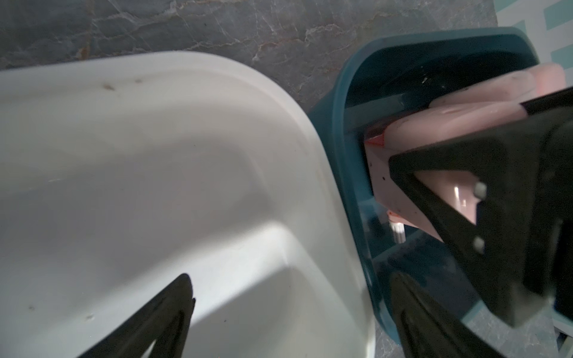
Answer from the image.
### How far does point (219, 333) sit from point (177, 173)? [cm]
9.7 cm

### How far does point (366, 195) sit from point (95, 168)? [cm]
18.5 cm

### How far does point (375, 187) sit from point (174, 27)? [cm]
18.1 cm

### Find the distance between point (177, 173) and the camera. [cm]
11.9 cm

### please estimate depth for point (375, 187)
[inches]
6.8 in

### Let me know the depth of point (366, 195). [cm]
17.7 cm

